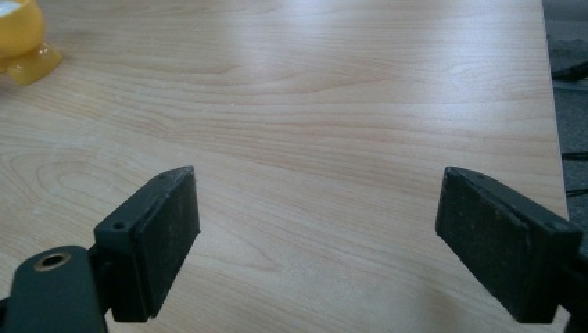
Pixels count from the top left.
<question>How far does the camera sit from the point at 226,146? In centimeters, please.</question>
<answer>About 17.5 centimeters.</answer>
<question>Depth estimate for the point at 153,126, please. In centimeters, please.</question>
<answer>About 20.0 centimeters.</answer>
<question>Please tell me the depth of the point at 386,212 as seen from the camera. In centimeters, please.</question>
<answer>About 13.1 centimeters.</answer>
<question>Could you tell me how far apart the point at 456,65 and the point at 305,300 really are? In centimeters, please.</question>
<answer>About 16.7 centimeters.</answer>
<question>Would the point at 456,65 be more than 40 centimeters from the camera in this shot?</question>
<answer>No.</answer>
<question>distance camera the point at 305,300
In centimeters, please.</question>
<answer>About 11.4 centimeters.</answer>
